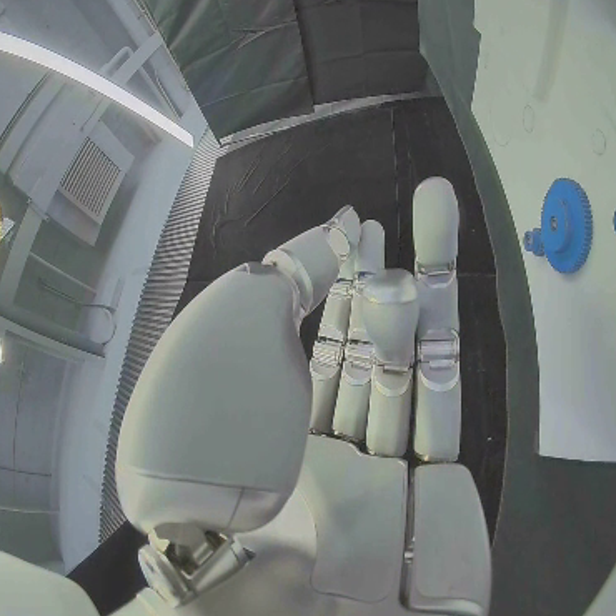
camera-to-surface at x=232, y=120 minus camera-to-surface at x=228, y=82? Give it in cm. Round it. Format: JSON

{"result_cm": 20}

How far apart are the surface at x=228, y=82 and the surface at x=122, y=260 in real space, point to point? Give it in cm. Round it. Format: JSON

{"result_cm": 128}

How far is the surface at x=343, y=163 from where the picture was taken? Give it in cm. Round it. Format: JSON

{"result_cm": 86}

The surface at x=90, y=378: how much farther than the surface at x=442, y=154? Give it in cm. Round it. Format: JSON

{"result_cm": 39}

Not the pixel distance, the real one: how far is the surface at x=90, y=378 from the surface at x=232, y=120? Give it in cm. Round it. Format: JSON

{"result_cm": 170}

